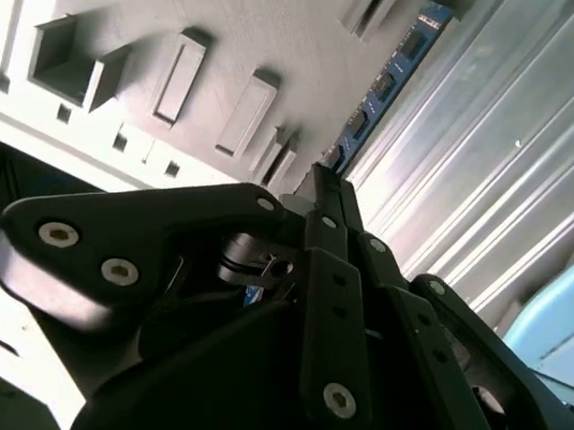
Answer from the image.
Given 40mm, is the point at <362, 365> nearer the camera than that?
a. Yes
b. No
b.
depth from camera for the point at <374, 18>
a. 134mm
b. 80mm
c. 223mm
c.
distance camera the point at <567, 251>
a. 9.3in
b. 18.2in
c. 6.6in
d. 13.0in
d.
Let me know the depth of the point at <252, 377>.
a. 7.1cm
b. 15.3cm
a.
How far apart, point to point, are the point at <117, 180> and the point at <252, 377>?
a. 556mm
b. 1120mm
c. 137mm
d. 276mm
d.
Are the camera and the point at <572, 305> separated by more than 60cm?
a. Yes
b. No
b.
